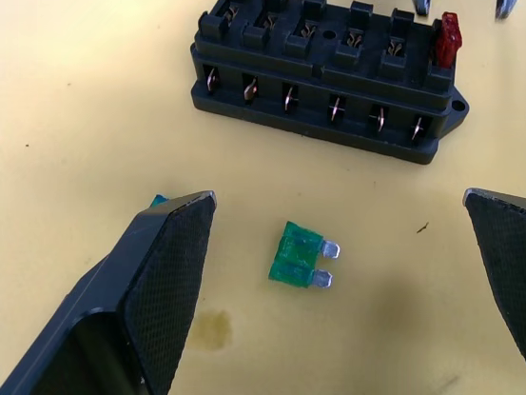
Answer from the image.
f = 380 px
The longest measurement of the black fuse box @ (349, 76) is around 10.1 cm.
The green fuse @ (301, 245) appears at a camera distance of 11.5 cm.
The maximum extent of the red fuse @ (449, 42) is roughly 1.8 cm.
